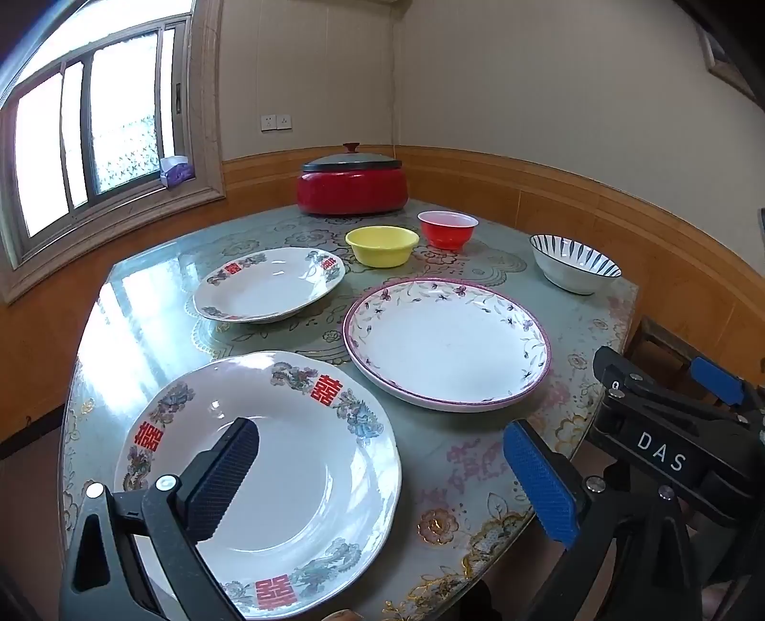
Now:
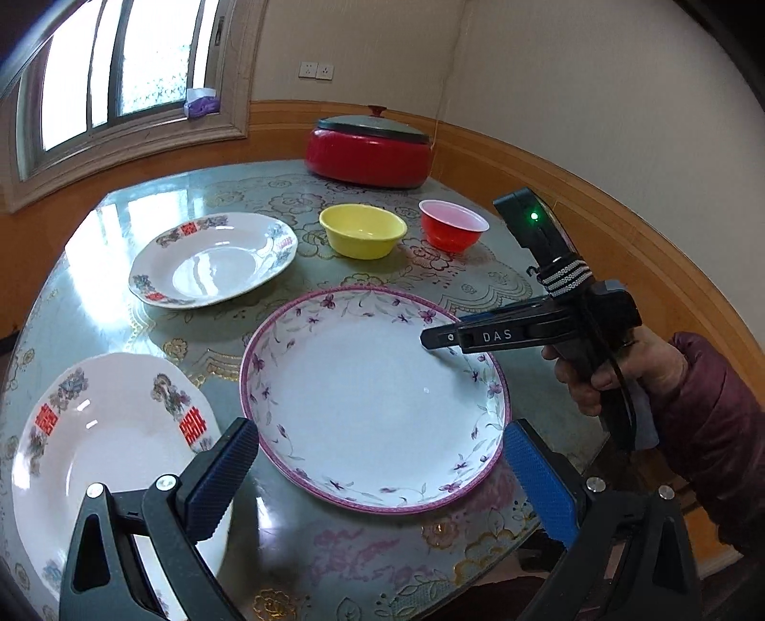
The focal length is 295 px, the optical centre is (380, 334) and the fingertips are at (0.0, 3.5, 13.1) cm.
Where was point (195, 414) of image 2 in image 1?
[326, 379]
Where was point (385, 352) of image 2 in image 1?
[439, 321]
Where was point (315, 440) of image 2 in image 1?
[419, 384]
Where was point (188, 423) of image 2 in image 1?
[321, 389]
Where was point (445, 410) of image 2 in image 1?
[499, 346]
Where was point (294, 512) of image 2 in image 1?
[423, 442]
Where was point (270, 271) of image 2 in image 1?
[329, 284]
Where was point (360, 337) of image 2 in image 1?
[417, 315]
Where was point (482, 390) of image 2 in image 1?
[518, 329]
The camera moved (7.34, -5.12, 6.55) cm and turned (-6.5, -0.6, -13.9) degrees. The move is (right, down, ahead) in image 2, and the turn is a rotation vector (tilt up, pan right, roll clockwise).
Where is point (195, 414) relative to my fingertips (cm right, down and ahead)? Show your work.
In image 1: (326, 379)
Lens distortion: too large to triangulate
Depth ≈ 15.4 cm
Right of the camera ≈ -11.7 cm
Down from the camera ≈ 5.0 cm
From the fingertips = (right, down, depth) - fingertips = (-11.7, 5.0, 15.4) - (0.0, 3.5, 13.1) = (-11.7, 1.5, 2.3) cm
Would the fingertips close on that exact spot? no
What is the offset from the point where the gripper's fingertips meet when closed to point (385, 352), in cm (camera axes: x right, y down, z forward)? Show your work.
In image 1: (439, 321)
Lens distortion: small
Without the rotation = (439, 321) rotated by (6.5, 0.6, 13.9) degrees = (448, 303)
Parallax in x = 448 - 385 = 63 px
Pixels from centre = 448 - 380 = 68 px
Depth = (focal length × move right - pixels from centre × move ahead) / parallax = (295 × 7.34 - 68 × 6.55) / 63 = (2165.3 - 445.4) / 63 = 1719.9 / 63 = 27.3 cm
Right of the camera = (x - centre x) × depth / focal length = (385 - 380) × 27.3 / 295 = 0.5 cm
Down from the camera = (y - centre y) × depth / focal length = (352 - 334) × 27.3 / 295 = 1.7 cm
From the fingertips = (right, down, depth) - fingertips = (0.5, 1.7, 27.3) - (0.0, 3.5, 13.1) = (0.5, -1.8, 14.2) cm
Would the fingertips close on that exact spot? no
